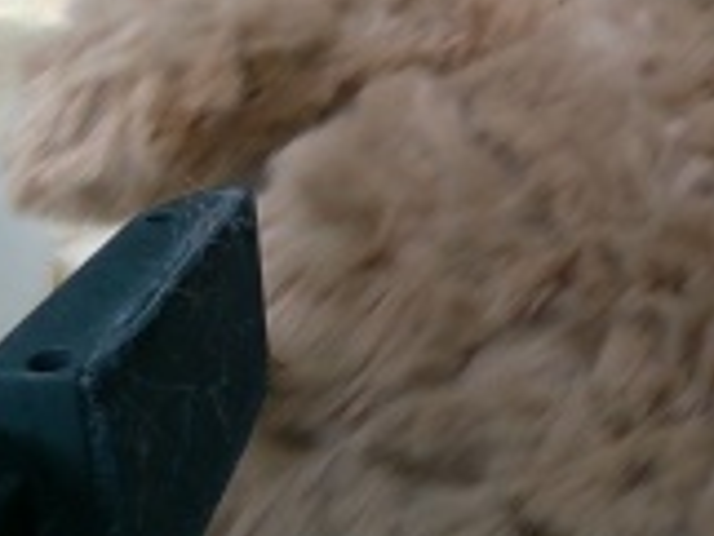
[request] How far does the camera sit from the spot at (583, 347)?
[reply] Maybe 4.1 inches.
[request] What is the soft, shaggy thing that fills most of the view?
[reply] It is a furry material, such as a fluffy coat, rug or plush.
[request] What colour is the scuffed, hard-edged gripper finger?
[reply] Dark teal, nearly black
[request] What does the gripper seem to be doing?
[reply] Reaching toward or handling something furry
